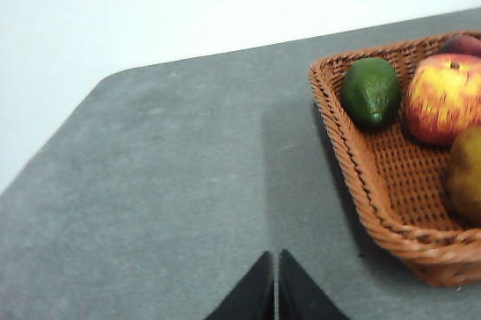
Operator: Sweeping a sheet leftward across the whole view, which ends up covered last: the green fruit seen at (370, 91) or the red-yellow apple seen at (452, 91)?
Robot: the green fruit
Operator: If the red-yellow apple seen at (452, 91) is the target, which direction of camera turn would worsen the aim, left or right?
Robot: left
